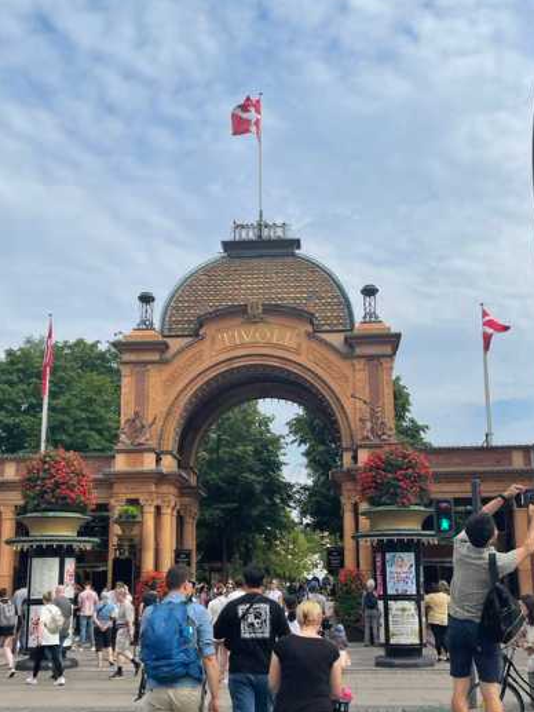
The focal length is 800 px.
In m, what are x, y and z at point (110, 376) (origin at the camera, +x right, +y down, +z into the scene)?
(-10.80, 1.47, 55.46)

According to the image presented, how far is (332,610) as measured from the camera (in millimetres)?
26707

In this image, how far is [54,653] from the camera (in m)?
15.9

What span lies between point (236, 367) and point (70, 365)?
19.9 metres

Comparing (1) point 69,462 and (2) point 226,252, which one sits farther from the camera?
(2) point 226,252

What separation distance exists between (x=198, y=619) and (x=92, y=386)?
153 ft

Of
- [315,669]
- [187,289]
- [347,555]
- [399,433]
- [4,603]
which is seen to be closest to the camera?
[315,669]

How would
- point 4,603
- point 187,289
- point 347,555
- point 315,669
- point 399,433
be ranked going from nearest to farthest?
1. point 315,669
2. point 4,603
3. point 347,555
4. point 187,289
5. point 399,433

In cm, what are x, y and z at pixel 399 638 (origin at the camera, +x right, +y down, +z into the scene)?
(323, 686, 1884)

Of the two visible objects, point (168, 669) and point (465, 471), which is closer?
point (168, 669)

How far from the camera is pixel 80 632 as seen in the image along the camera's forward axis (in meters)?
27.0

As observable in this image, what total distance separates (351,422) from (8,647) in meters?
19.2

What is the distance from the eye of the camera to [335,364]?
3522 cm

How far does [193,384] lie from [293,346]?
4821mm

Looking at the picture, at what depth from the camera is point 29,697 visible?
555 inches

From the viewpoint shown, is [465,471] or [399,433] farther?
[399,433]

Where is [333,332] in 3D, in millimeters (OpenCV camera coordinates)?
(2995, -1022, 35918)

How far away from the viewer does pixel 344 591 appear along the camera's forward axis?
2725 cm

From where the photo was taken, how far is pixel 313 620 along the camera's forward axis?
18.8 feet

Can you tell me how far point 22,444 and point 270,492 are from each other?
52.6 feet

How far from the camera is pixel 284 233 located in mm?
40617

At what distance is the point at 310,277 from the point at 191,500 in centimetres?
1231

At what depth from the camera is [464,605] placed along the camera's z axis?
6.33 m
